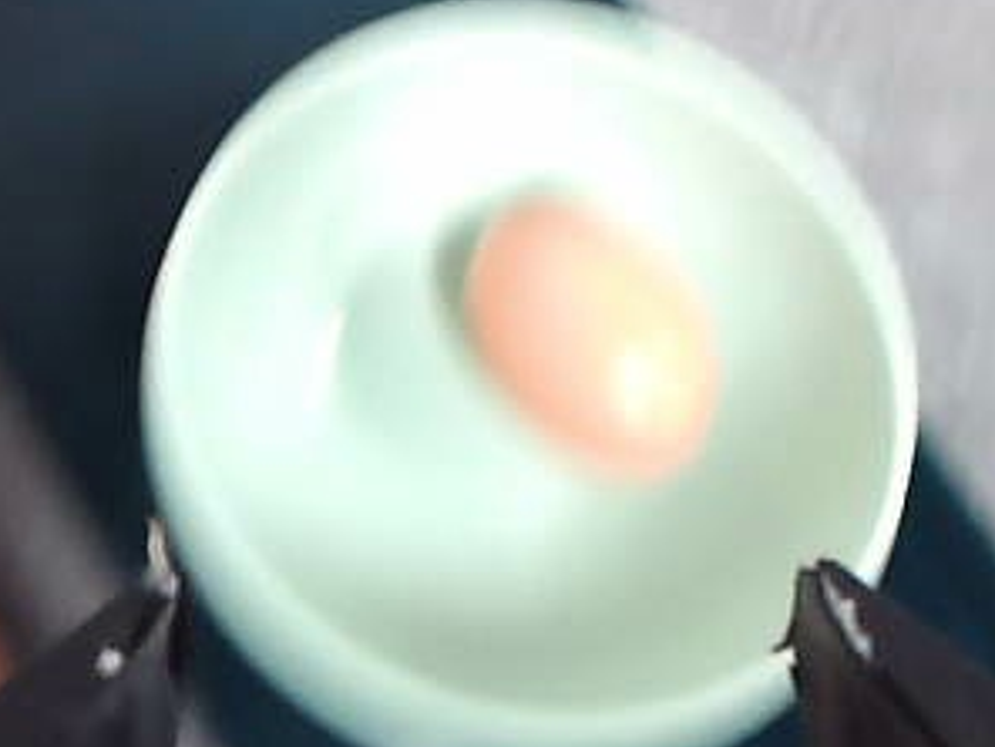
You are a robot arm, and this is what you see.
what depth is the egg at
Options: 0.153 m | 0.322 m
0.322 m
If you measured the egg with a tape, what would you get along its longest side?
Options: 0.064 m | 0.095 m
0.064 m
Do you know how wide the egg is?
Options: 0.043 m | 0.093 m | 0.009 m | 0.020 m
0.043 m
